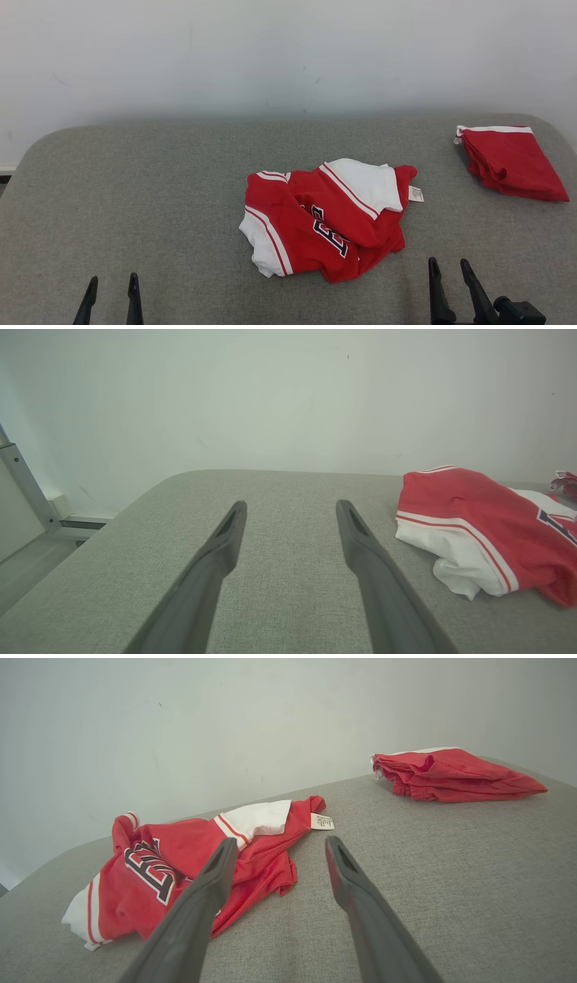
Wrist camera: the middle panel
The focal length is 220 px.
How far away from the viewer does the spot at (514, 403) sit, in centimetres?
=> 55.9
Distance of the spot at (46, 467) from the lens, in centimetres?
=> 71.6
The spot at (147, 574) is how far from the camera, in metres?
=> 0.248
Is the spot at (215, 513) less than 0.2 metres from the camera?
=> nope
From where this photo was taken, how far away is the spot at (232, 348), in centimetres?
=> 54.4
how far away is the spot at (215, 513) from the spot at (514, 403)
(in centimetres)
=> 81.1
